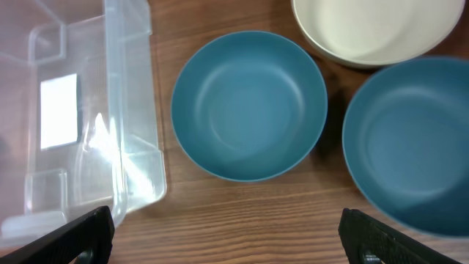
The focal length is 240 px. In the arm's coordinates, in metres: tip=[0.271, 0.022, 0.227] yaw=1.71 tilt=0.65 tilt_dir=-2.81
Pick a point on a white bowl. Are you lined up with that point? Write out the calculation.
White bowl: at (370, 33)
Going straight down, the gripper lands at: (257, 192)
Gap right in the image: about 0.168 m
Gap up in the image: about 0.226 m
Image right, in the arm's axes = (cos(yaw), sin(yaw)) = (cos(1.71), sin(1.71)) = (-0.139, 0.990)
Image up, in the arm's axes = (-sin(yaw), cos(yaw)) = (-0.990, -0.139)
Move = gap right * image right + gap up * image up = 0.168 * (-0.139, 0.990) + 0.226 * (-0.990, -0.139) = (-0.247, 0.135) m
Goal = tip + move = (0.271, 0.022) + (-0.247, 0.135) = (0.024, 0.157) m
Distance to move = sqrt((-0.247)^2 + 0.135^2) = 0.281 m
Lined up (within 0.02 m)? 0.281 >= 0.02, so no
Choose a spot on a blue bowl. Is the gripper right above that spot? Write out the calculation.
Blue bowl: at (250, 103)
Going straight down, the gripper lands at: (257, 192)
Gap right in the image: about -0.009 m
Gap up in the image: about 0.126 m
Image right, in the arm's axes = (cos(yaw), sin(yaw)) = (cos(1.71), sin(1.71)) = (-0.139, 0.990)
Image up, in the arm's axes = (-sin(yaw), cos(yaw)) = (-0.990, -0.139)
Move = gap right * image right + gap up * image up = -0.009 * (-0.139, 0.990) + 0.126 * (-0.990, -0.139) = (-0.123, -0.026) m
Goal = tip + move = (0.271, 0.022) + (-0.123, -0.026) = (0.148, -0.004) m
Distance to move = sqrt((-0.123)^2 + (-0.026)^2) = 0.126 m
Lined up (within 0.02 m)? 0.126 >= 0.02, so no
